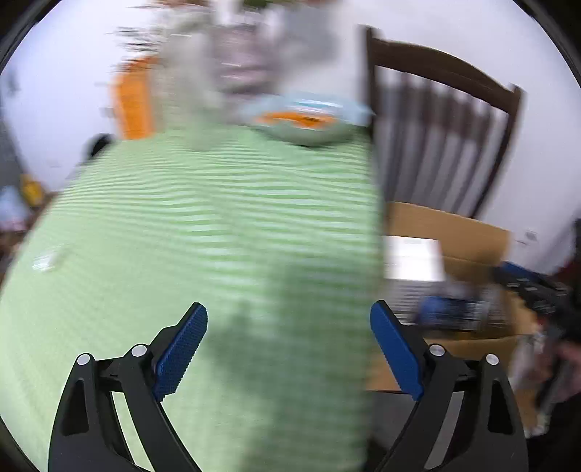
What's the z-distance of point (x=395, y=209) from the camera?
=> 13.0 inches.
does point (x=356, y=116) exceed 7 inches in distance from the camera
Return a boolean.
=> True
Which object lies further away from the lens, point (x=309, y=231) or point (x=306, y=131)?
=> Point (x=306, y=131).
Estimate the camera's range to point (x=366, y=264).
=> 7.9 inches.
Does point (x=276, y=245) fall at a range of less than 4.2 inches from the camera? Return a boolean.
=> False
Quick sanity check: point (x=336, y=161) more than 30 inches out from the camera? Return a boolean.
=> False
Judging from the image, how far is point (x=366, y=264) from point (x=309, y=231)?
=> 2.6 inches.
